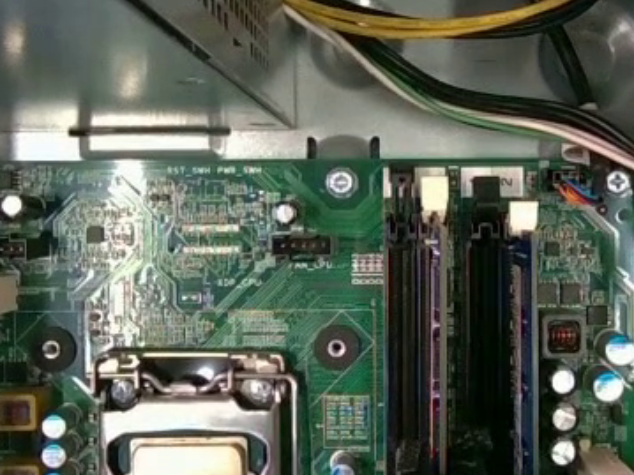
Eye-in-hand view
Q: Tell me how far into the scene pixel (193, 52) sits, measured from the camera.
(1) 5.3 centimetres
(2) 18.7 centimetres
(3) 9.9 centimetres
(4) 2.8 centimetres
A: 3
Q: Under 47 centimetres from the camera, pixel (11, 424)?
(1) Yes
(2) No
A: 1
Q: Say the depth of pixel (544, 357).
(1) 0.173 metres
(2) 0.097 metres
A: 1
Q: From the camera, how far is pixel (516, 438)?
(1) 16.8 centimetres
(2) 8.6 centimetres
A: 1
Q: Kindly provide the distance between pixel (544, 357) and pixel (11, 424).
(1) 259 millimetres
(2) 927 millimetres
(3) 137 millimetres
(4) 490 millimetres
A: 3
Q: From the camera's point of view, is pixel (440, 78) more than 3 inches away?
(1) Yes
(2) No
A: 1
